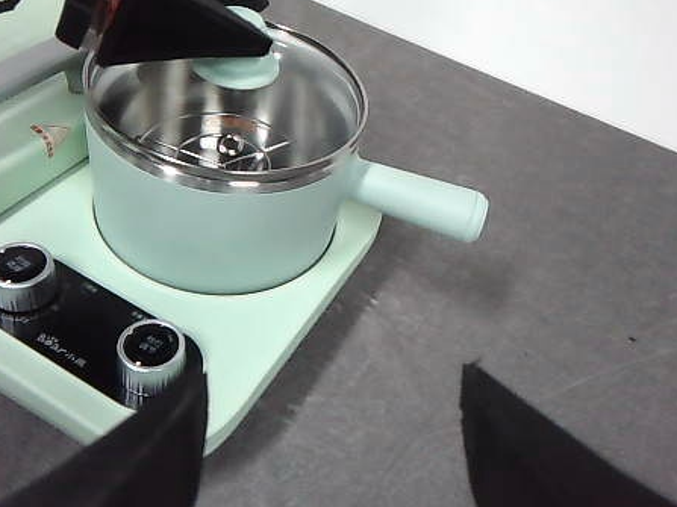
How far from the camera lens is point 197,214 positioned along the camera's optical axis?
345mm

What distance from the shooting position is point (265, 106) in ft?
1.377

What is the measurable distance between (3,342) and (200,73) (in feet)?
0.557

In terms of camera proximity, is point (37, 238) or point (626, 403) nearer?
point (37, 238)

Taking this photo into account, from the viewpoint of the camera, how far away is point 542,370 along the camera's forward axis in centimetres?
47.4

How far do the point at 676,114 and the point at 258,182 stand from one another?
0.529 m

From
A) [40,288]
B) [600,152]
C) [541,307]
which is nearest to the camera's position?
[40,288]

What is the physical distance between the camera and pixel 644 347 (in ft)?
1.661

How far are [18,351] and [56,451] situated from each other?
0.063 metres

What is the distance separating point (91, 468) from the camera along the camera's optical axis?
0.087m

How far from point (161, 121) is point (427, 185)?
0.539ft

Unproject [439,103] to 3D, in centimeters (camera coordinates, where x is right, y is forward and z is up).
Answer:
(10.2, 68.5, 15.2)

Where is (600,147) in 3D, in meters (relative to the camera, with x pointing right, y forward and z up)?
(0.262, 0.684, 0.106)

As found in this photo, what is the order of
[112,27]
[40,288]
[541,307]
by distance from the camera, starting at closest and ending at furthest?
[112,27] < [40,288] < [541,307]

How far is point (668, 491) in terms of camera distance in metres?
0.427

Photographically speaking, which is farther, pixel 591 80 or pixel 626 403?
pixel 591 80

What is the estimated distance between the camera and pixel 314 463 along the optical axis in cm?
39.4

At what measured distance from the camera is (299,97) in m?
0.420

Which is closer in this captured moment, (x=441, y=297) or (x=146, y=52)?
(x=146, y=52)

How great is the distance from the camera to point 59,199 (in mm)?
418

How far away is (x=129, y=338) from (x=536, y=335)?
29.1 cm

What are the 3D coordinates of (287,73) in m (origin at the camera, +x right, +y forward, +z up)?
(-0.032, 0.418, 0.112)
